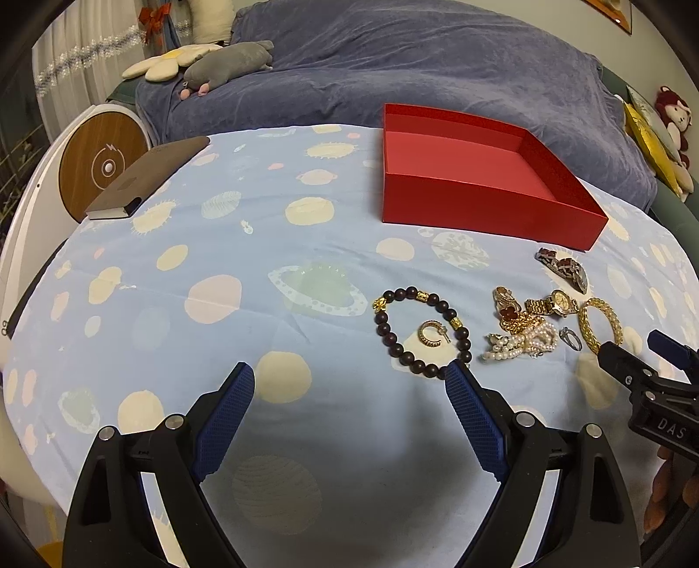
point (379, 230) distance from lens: 22.1 centimeters
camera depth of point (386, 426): 13.1 centimeters
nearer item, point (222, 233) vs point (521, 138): point (222, 233)
